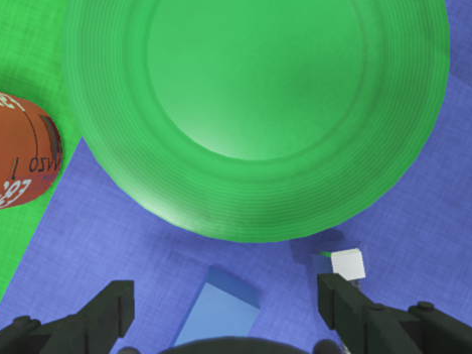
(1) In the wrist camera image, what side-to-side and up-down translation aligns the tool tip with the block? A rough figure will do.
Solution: Left 4 mm, then down 31 mm
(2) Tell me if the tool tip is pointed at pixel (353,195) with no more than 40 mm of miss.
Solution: No
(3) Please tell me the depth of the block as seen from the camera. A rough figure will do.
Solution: 213 mm
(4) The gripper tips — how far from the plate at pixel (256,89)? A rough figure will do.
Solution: 141 mm
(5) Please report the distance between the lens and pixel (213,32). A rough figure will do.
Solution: 244 mm
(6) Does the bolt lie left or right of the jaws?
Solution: Right
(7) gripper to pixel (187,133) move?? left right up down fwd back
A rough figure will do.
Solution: Left 25 mm, then up 73 mm, then forward 95 mm
